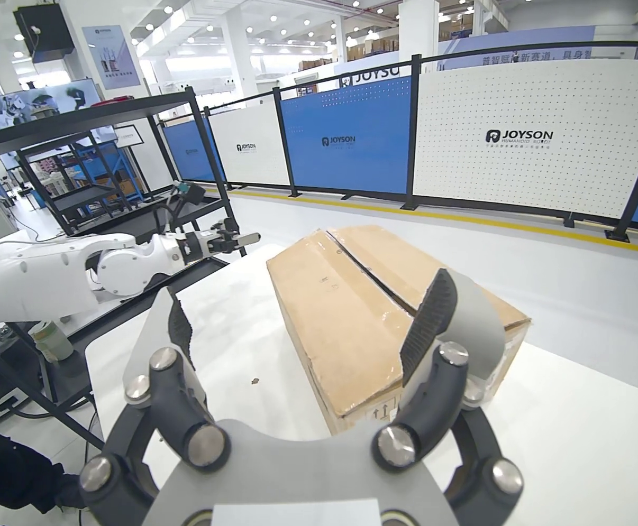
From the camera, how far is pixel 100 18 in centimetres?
205.9

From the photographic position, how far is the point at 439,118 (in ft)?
6.402

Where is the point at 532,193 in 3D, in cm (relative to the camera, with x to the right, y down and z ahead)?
(159.1, -51.3, 185.1)

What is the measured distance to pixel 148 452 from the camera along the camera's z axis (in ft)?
1.208

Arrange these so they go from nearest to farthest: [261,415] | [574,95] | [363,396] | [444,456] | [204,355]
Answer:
[363,396]
[444,456]
[261,415]
[204,355]
[574,95]

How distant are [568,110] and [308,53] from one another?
619.8 centimetres

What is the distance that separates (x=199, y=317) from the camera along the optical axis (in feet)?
2.001

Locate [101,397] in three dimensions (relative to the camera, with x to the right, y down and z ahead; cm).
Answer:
(-40.1, 25.0, 44.9)

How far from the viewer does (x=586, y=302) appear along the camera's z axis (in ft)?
3.978

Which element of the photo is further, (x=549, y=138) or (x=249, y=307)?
(x=549, y=138)

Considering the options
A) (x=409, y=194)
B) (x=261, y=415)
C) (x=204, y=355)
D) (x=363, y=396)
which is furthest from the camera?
(x=409, y=194)

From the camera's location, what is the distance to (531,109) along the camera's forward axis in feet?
5.250

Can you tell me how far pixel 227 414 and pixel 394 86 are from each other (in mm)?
2384

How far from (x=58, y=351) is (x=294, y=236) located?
1.641 m

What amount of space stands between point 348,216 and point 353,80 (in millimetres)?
1211

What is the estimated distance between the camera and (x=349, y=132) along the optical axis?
235.7cm

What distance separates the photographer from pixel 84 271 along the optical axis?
1.204 ft

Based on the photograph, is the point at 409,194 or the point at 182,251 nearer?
the point at 182,251

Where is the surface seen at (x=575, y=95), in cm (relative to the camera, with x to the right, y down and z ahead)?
(158.9, -103.0, 142.6)

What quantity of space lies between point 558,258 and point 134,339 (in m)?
2.111

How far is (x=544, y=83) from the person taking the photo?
4.898 ft

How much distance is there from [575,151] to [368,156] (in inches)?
59.54

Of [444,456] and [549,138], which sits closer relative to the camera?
[444,456]
